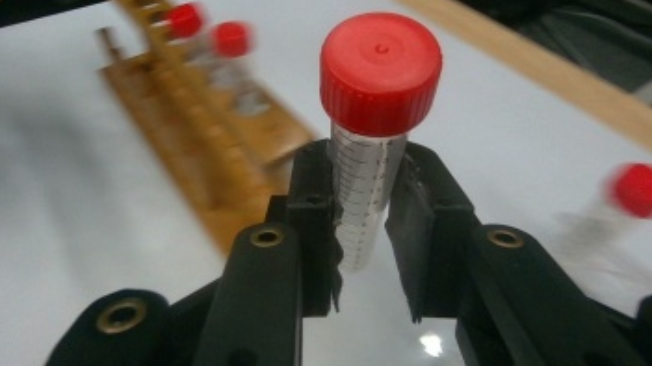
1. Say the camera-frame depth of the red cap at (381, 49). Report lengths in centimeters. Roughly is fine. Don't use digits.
Six centimetres.
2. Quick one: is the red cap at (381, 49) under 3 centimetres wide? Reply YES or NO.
YES.
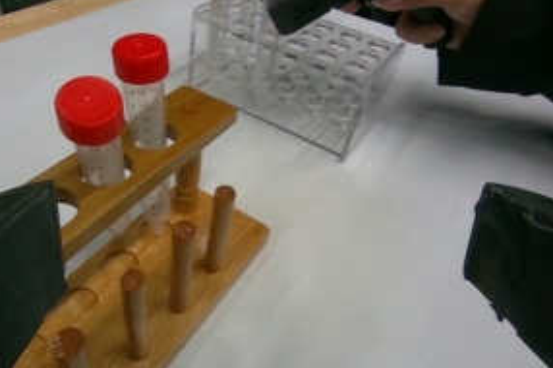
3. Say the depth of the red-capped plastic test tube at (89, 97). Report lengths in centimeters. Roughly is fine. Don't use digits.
Thirteen centimetres.
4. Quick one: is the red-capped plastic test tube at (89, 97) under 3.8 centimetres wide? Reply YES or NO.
YES.
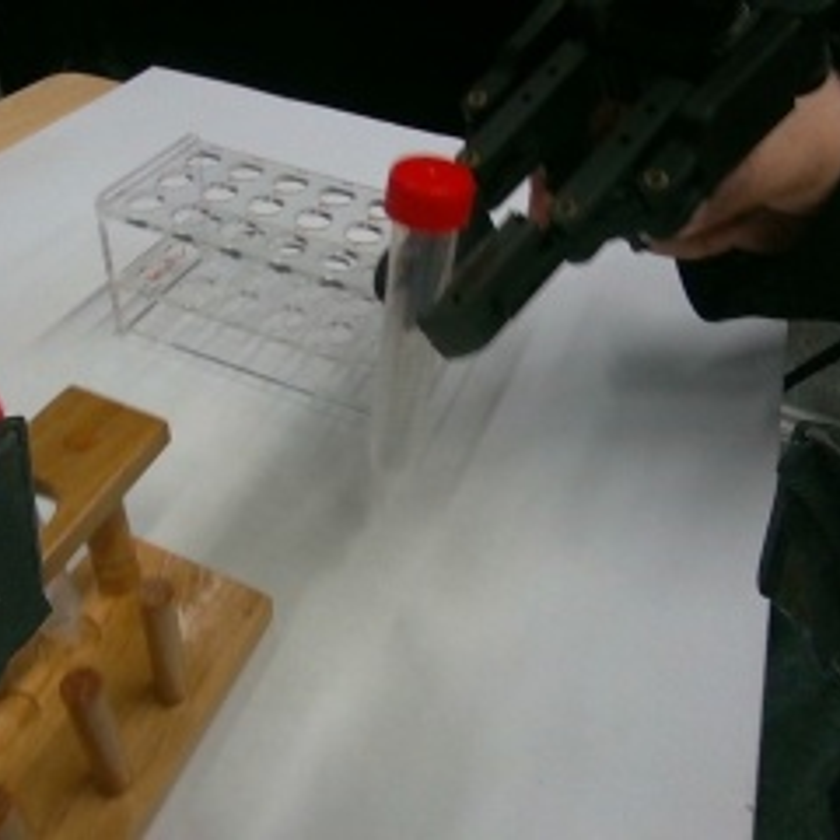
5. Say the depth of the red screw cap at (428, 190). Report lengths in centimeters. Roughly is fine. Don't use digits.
Eighteen centimetres.
